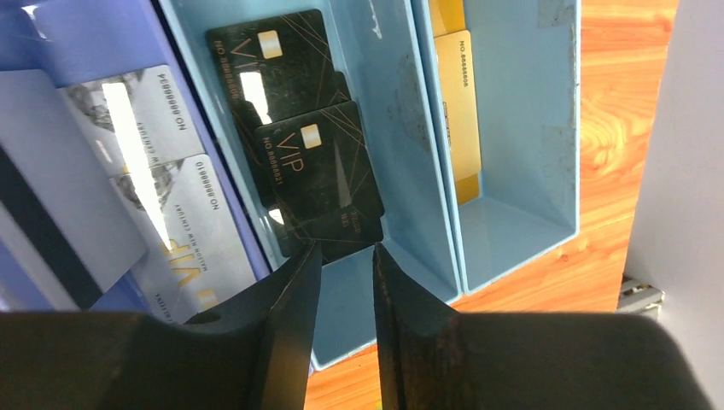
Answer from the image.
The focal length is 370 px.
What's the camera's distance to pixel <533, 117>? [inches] 7.4 in.
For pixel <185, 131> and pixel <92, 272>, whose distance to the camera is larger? Pixel <185, 131>.
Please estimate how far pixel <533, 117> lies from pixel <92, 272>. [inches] 8.2 in.
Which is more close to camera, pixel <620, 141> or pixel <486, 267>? Pixel <486, 267>.
